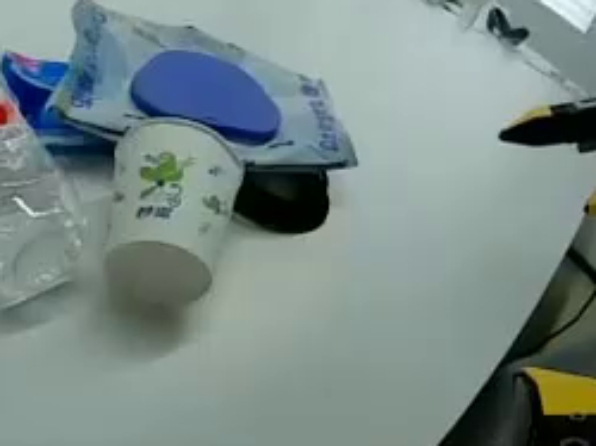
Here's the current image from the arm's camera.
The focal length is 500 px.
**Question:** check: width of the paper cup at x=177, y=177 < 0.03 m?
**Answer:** no

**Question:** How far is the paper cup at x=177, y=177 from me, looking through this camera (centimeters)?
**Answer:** roughly 24.6 cm

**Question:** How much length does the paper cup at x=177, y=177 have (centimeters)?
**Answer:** roughly 9.7 cm

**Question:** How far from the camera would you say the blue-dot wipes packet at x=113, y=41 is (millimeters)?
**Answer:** roughly 342 mm

